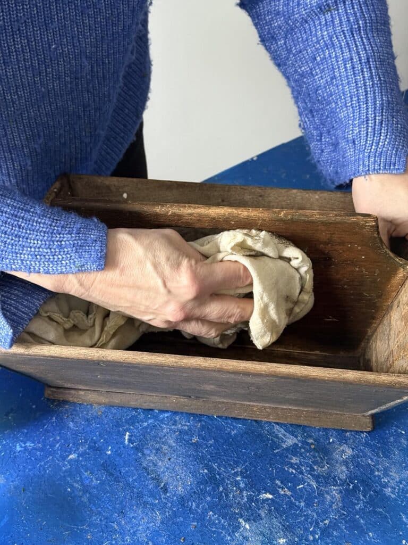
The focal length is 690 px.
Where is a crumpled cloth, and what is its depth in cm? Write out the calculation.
Position in the image: (240, 246)
Endpoints: (20, 338), (312, 272)
Span in pixels = √((312 − 20)² + (338 − 272)²) = 299 px
Physical span ≈ 29.0 cm
Depth = focal length × physical span ÷ span in pixels = 690 × 29.0 ÷ 299 = 66.9 cm
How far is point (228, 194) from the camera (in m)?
0.776
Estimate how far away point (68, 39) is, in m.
0.606
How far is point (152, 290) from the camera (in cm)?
61.5
